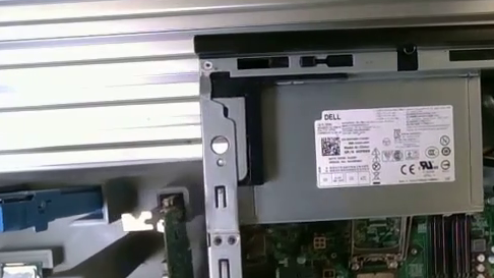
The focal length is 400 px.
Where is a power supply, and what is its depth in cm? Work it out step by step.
Pixel: (385, 147)
Edges: (263, 153), (480, 144)
Size in the image = √((480 − 263)² + (153 − 144)²) = 217 px
Real size ≈ 12.1 cm
Distance = focal length × real size / size in the image = 400 × 12.1 / 217 = 22.3 cm
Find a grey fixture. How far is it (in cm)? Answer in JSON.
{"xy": [116, 247], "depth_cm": 31.9}
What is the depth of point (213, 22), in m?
0.37
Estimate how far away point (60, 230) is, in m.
0.37
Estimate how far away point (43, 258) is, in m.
0.36
